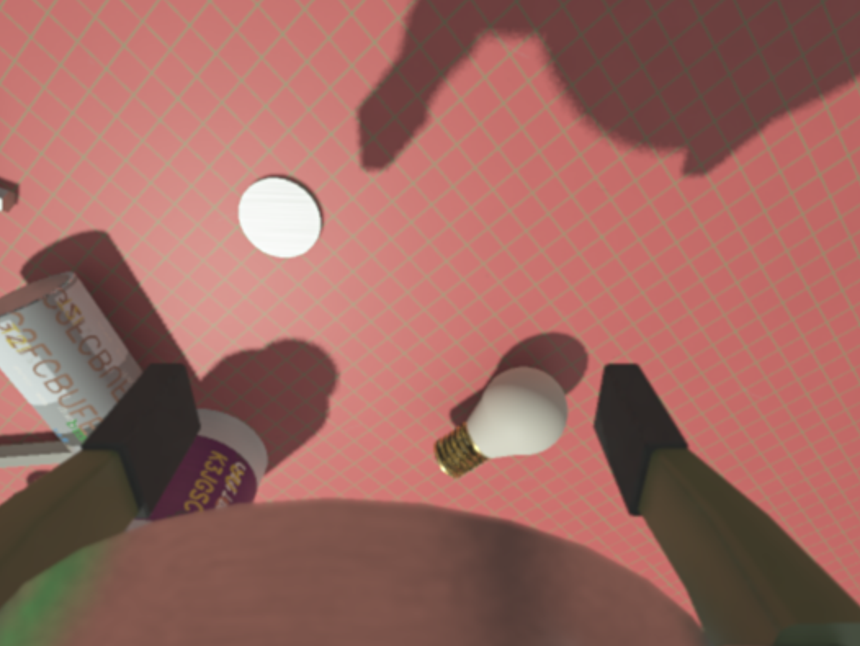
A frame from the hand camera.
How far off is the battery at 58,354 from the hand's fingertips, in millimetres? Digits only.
120
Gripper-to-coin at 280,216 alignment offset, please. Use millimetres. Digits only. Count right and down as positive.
[-40, -18]
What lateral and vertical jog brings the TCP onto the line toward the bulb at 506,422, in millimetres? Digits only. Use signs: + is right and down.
[32, 45]
